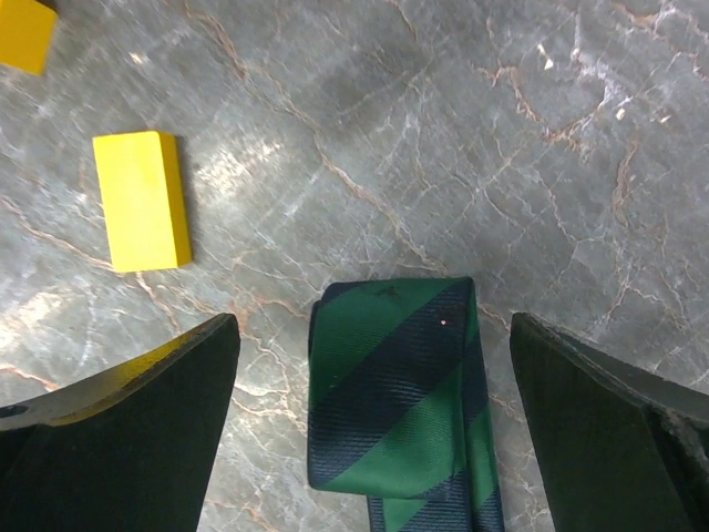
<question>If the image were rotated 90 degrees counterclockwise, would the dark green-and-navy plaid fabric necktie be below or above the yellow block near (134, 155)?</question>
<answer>above</answer>
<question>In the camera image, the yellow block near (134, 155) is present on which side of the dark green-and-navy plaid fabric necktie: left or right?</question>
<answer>left</answer>
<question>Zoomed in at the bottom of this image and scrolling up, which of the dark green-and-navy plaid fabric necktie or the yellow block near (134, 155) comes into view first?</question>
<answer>the dark green-and-navy plaid fabric necktie</answer>
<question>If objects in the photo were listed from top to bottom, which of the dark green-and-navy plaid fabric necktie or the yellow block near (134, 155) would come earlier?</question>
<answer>the yellow block</answer>
